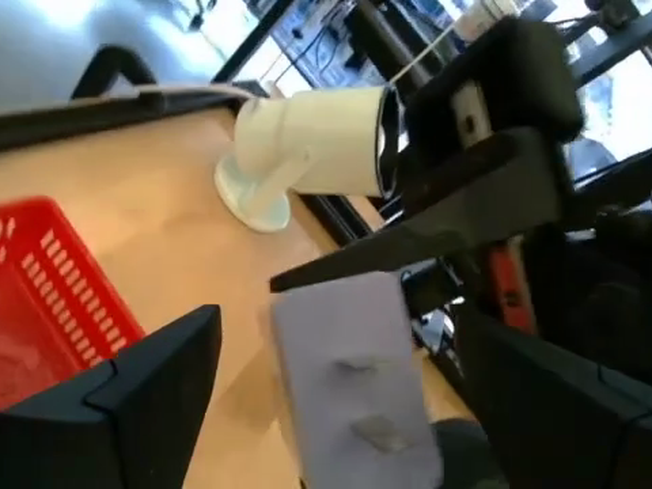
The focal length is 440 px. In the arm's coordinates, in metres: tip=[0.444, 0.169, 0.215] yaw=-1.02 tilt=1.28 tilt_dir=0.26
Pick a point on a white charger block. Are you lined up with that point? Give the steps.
White charger block: pixel (363, 436)
Where the gripper would land if lowered straight down: (336, 325)
Gap right in the image ≈ 0.003 m
Gap up in the image ≈ -0.028 m
Image right, in the arm's axes = (cos(yaw), sin(yaw)) = (cos(-1.02), sin(-1.02)) = (0.523, -0.852)
Image up, in the arm's axes = (-sin(yaw), cos(yaw)) = (0.852, 0.523)
Move = gap right × image right + gap up × image up = 0.003 × (0.523, -0.852) + (-0.028) × (0.852, 0.523) = (-0.022, -0.017) m
Goal = tip + move = (0.444, 0.169) + (-0.022, -0.017) = (0.422, 0.152) m
Length of the move = √((-0.022)² + (-0.017)²) = 0.028 m
Lined up (within 0.02 m)? 0.028 ≥ 0.02, so no
